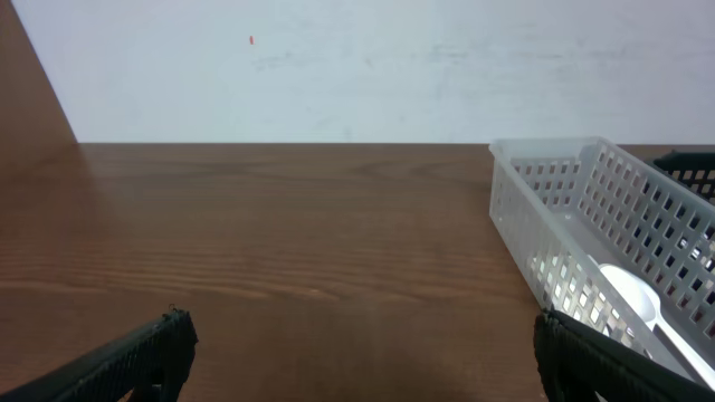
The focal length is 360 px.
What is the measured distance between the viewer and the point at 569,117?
58.1cm

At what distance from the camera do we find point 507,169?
34.2 cm

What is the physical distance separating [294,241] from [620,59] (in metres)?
0.541

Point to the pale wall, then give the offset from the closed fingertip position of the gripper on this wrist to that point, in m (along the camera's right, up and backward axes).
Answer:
(358,67), offset (-0.002, 0.239, -0.458)

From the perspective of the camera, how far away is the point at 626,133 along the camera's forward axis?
59.2cm

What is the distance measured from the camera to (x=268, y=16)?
0.521 metres

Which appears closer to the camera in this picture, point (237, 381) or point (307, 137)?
point (237, 381)

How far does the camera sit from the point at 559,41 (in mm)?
522

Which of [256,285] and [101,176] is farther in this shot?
[101,176]

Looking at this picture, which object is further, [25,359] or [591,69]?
[591,69]

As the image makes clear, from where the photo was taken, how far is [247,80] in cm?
57.3

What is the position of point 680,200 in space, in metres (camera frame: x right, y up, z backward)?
(0.260, 0.001, -0.291)

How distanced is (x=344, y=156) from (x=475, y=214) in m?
0.233

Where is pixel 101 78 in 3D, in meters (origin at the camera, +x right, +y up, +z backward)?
(-0.421, 0.200, -0.583)

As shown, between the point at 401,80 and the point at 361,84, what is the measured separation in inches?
2.46

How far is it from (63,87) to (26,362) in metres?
0.506

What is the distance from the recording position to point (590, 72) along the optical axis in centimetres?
54.2

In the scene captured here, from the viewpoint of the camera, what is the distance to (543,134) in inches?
23.56
